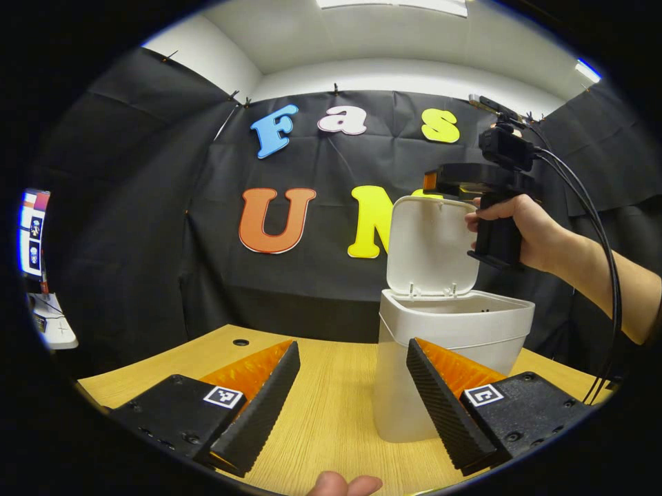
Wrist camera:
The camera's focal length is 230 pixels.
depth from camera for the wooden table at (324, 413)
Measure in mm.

280 mm or so.

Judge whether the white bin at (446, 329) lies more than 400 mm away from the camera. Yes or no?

no

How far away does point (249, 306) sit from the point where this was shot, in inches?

28.0 in, roughly.

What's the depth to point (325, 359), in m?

Its depth is about 0.513 m.

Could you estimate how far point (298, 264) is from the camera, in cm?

Maybe 72.3 cm.

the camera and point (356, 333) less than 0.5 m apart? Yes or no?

no

